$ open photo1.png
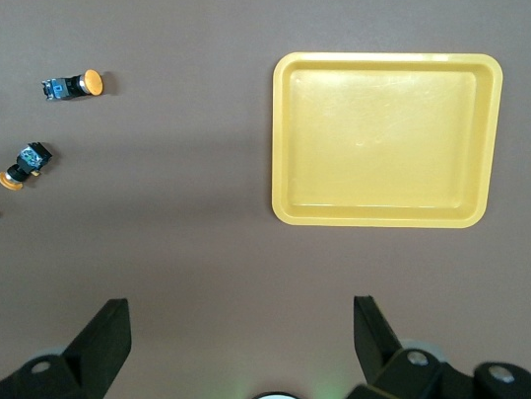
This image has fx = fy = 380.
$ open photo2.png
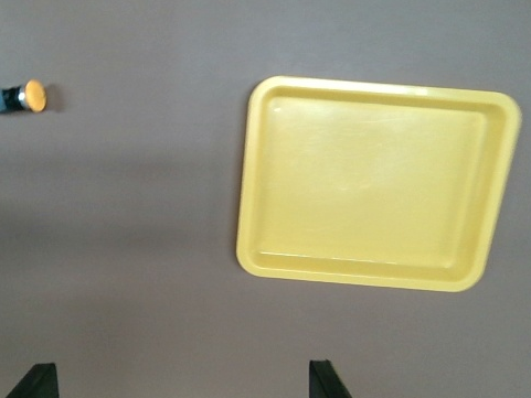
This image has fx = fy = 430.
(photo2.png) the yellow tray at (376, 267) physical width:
13 in.
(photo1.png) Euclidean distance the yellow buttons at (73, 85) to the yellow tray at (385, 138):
19 in.
